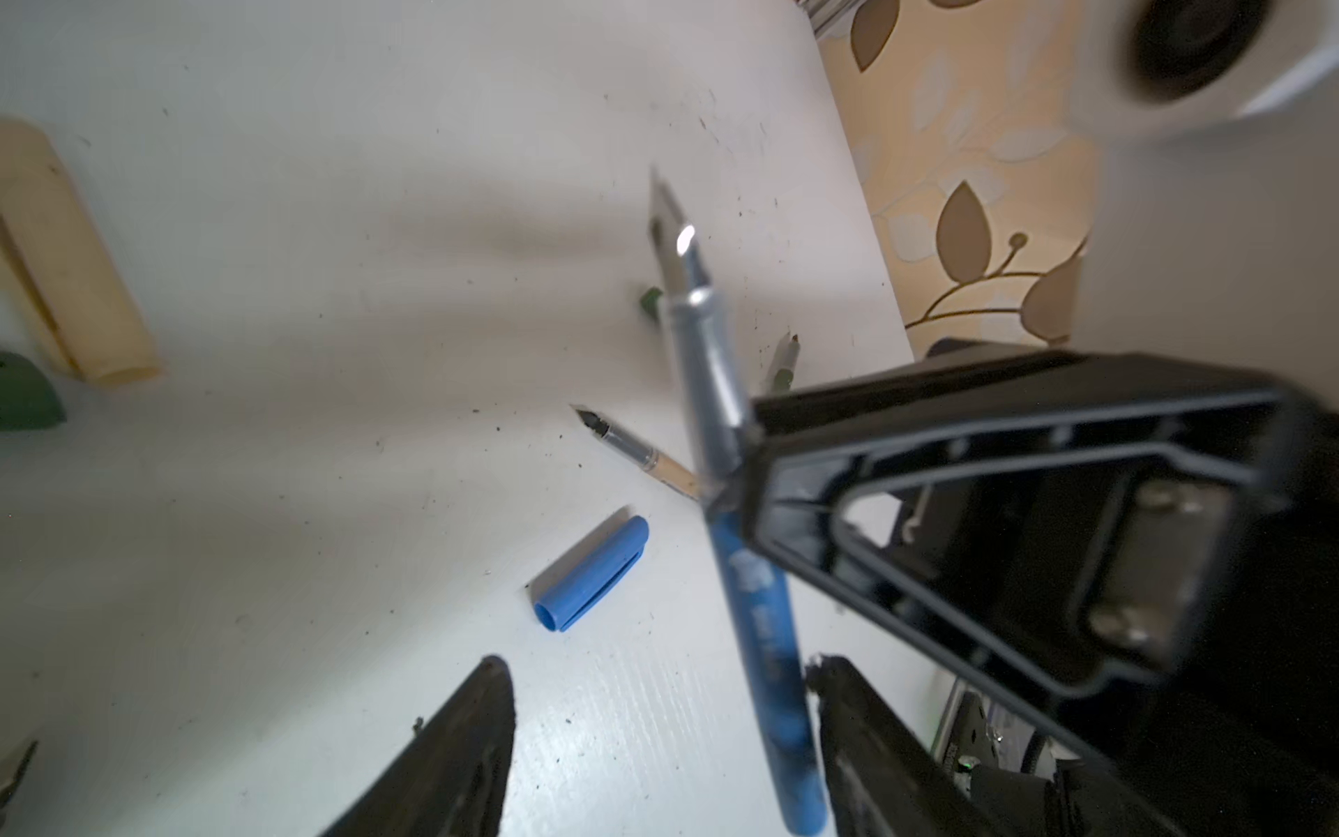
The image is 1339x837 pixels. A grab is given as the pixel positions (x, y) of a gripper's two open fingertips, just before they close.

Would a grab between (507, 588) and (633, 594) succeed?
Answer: No

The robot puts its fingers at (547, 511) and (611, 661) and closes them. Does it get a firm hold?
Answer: Yes

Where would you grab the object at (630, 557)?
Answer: [[521, 631], [651, 522]]

